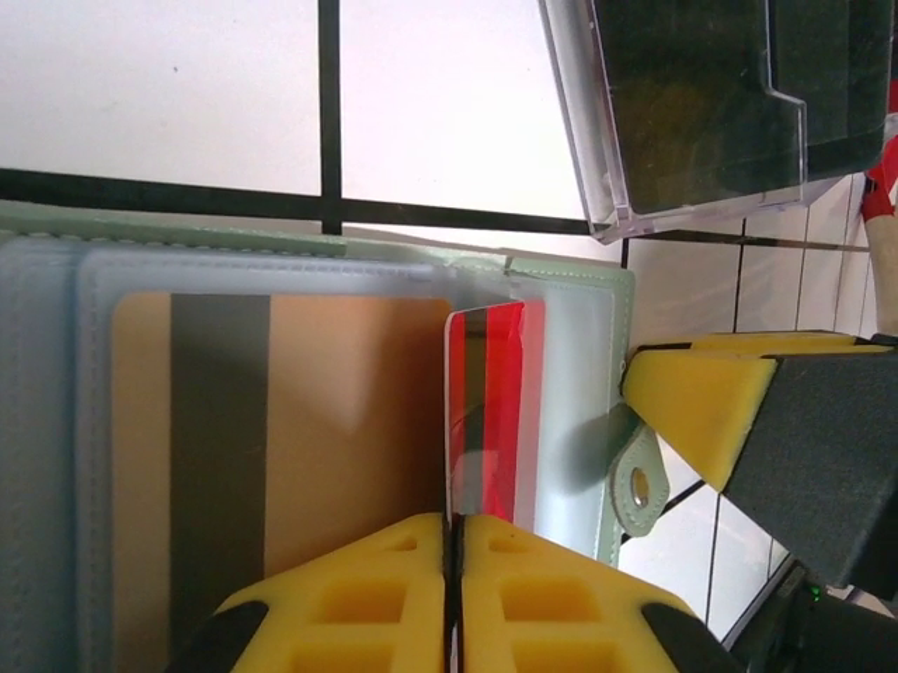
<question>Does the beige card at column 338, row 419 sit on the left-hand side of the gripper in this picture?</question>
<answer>yes</answer>
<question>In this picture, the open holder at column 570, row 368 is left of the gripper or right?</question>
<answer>Right.</answer>
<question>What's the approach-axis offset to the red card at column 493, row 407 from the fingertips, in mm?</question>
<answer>25 mm ahead.</answer>
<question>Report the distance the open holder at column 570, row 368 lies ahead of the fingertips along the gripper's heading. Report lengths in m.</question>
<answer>Looks like 0.056 m.</answer>
